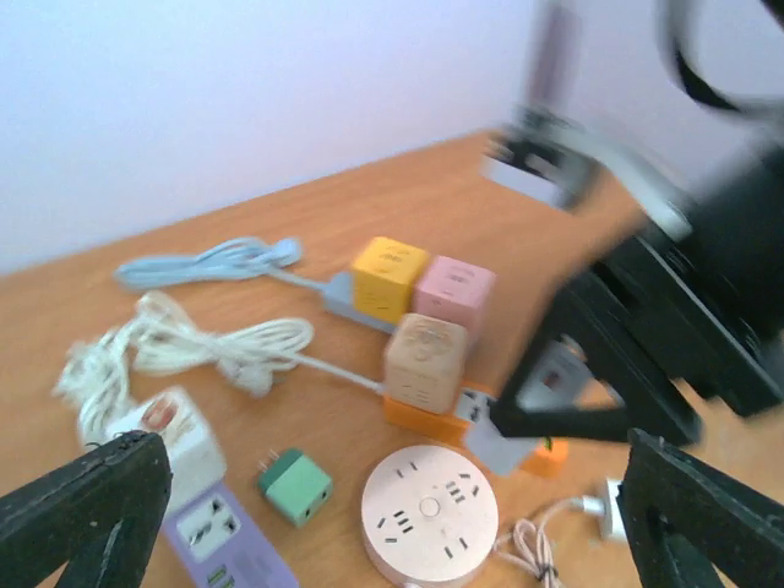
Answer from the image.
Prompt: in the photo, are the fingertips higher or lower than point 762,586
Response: higher

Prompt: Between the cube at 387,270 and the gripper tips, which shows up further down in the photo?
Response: the gripper tips

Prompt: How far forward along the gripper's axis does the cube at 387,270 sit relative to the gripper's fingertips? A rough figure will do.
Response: 35 cm

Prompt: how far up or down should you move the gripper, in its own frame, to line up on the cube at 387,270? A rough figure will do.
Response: 11 cm down

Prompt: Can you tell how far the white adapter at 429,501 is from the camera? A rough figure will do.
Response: 35 cm

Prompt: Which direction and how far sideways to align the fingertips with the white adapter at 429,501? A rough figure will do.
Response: 3 cm right

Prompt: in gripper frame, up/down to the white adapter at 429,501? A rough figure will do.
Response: 22 cm down

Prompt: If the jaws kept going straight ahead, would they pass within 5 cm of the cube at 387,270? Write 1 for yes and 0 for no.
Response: 0

